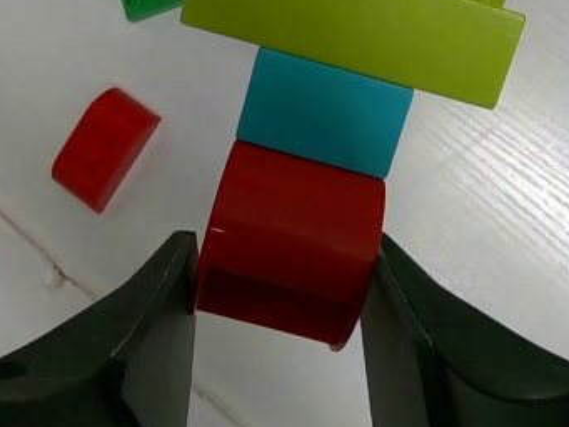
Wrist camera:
grip width for the cyan lego at (309, 109) ... 1.9 cm
the green brick at (381, 24) ↔ the cyan lego at (309, 109) distance ... 2.1 cm
distance from camera to the cyan lego at (309, 109) ... 12.9 cm
